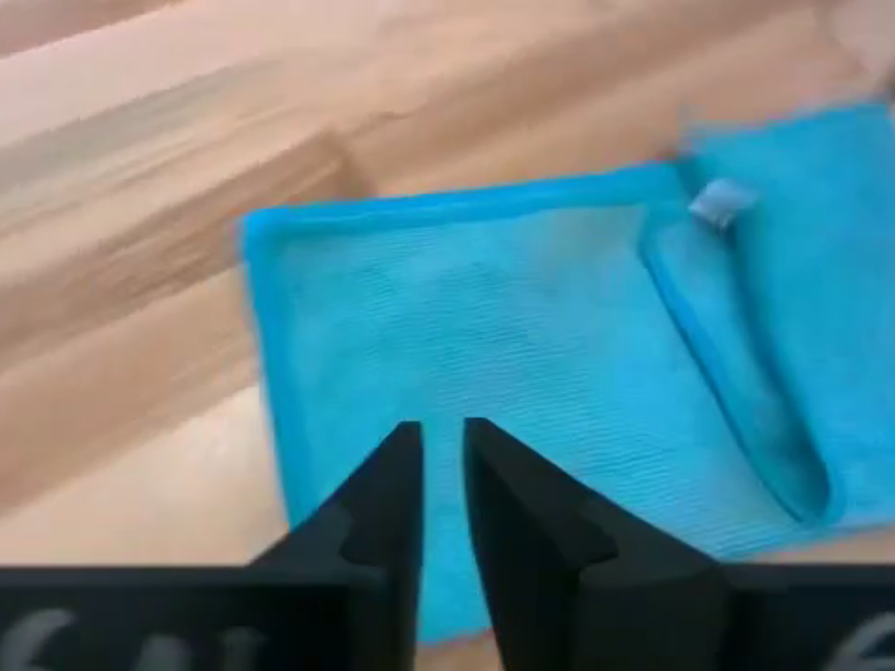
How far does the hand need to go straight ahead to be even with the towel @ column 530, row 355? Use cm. Approx. 10.2 centimeters.
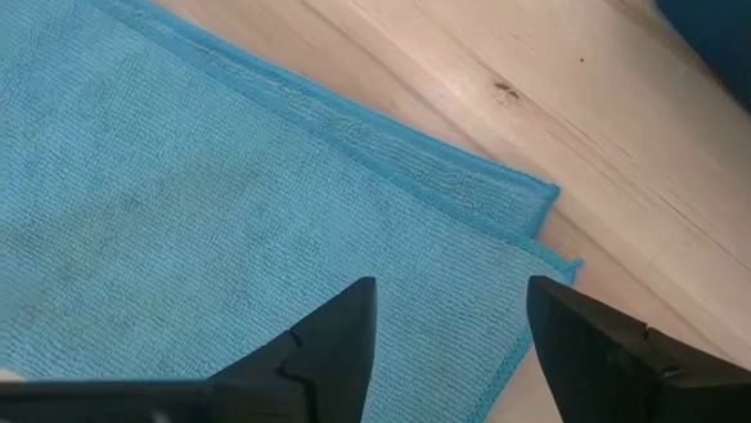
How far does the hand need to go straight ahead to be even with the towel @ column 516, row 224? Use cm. Approx. 5.5 centimeters.
